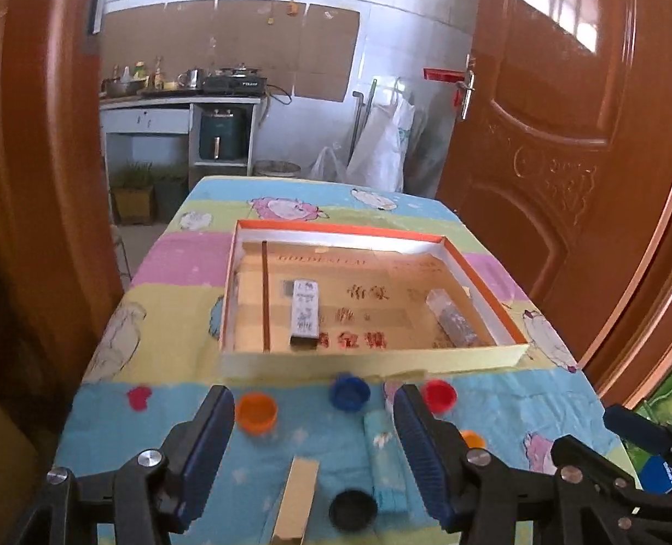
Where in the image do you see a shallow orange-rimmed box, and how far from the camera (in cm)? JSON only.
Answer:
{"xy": [478, 360], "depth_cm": 29.6}

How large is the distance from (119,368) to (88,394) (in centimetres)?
3.7

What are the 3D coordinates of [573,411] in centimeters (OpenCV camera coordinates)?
(26.3, 14.2, 27.5)

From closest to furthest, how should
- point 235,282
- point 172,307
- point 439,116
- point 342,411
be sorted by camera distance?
point 342,411 → point 172,307 → point 235,282 → point 439,116

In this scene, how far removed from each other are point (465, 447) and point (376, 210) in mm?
561

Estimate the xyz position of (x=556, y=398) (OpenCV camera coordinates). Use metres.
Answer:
(0.242, 0.128, 0.288)

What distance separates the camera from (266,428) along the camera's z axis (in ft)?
0.697

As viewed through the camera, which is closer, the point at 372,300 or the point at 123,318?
the point at 123,318

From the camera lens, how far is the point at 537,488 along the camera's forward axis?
6.1 centimetres

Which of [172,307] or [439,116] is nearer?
[172,307]

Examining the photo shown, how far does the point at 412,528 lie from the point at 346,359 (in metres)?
0.138

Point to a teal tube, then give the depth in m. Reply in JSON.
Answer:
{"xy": [384, 464], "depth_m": 0.200}

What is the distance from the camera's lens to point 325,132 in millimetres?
2051

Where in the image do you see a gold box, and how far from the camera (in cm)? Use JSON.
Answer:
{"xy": [295, 502], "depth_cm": 16.3}

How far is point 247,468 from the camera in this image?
0.619 ft

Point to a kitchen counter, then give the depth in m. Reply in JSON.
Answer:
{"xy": [177, 100], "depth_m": 1.365}

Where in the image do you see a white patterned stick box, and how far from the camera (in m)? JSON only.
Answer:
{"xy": [305, 314], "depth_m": 0.311}

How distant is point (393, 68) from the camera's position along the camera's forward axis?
191.9 cm

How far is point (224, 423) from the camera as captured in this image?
0.316 ft

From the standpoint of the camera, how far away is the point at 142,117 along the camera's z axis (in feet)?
4.524

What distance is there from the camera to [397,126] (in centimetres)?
143.5

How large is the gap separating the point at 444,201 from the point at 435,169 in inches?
21.44
